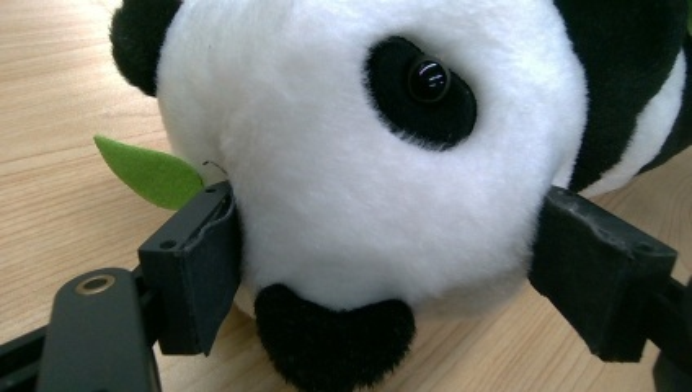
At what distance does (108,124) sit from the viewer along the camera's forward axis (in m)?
0.160

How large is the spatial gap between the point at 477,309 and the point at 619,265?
35 mm

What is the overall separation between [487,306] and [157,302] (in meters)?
0.072

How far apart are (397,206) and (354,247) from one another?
0.038ft

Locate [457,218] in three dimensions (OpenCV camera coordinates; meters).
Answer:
(0.022, 0.004, 0.071)

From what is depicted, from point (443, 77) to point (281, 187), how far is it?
39 millimetres

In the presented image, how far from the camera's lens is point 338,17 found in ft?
0.217

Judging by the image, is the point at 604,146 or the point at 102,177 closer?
the point at 604,146

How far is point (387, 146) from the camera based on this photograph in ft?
0.224

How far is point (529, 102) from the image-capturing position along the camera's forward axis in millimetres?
72

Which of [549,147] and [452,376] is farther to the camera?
[452,376]

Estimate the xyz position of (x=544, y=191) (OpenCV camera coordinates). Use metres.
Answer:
(0.044, -0.001, 0.078)

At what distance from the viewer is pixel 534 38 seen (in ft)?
0.234

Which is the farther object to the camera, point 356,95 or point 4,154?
point 4,154

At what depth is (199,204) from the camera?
83 millimetres

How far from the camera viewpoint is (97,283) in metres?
0.065

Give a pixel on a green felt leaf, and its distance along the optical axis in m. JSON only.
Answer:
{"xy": [150, 172], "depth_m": 0.107}

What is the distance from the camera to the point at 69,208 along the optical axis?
13.4 centimetres
